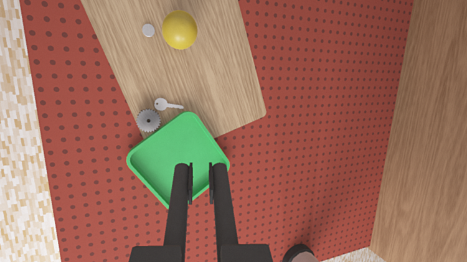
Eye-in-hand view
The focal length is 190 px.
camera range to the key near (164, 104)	35 centimeters.
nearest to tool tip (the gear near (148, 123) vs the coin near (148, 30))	The gear.
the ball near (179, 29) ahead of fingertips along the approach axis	21 centimeters.
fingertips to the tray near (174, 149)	24 centimeters.
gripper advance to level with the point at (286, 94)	28 centimeters.
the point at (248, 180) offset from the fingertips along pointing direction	19 centimeters.
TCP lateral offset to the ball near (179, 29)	Left by 3 centimeters.
